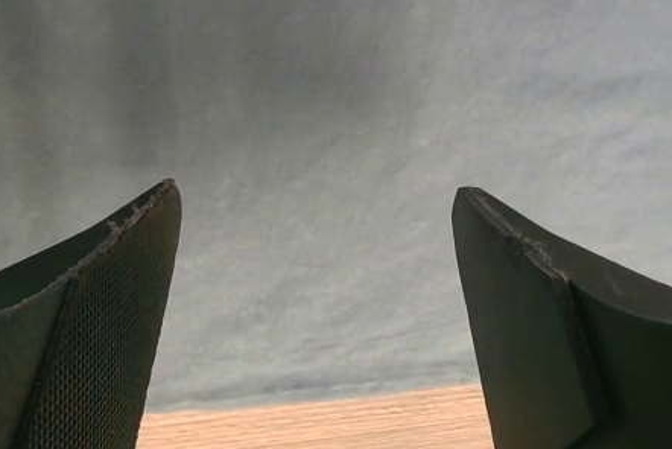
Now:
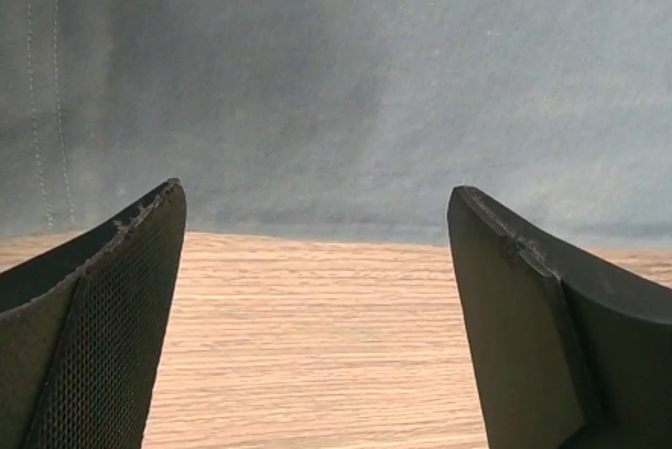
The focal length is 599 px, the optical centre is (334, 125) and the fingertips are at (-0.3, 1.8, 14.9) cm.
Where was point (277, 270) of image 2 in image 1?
[217, 426]
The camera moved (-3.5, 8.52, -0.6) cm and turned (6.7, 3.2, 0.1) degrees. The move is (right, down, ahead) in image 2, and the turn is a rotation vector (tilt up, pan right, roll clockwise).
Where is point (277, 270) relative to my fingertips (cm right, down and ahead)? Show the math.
Same point in image 1: (217, 426)
Lens distortion: small
With the camera's turn undone = (217, 426) rotated by (-6.7, -3.2, -0.1) degrees = (173, 525)
Disparity in y = 525 - 270 = 255 px
Pixels from centre = 525 - 125 = 400 px
Depth = (focal length * move down - pixels from centre * move ahead) / disparity = (599 * 8.52 - 400 * (-0.6)) / 255 = (5103.48 - (-240)) / 255 = 5343.48 / 255 = 21.0 cm
Right of the camera = (x - centre x) * depth / focal length = (277 - 334) * 21.0 / 599 = -2.0 cm
Down from the camera = (y - centre y) * depth / focal length = (270 - 125) * 21.0 / 599 = 5.1 cm
Offset = (right, down, depth) - fingertips = (-2.0, 5.1, 21.0) - (-0.3, 1.8, 14.9) = (-1.7, 3.3, 6.1) cm
Between the fingers? no
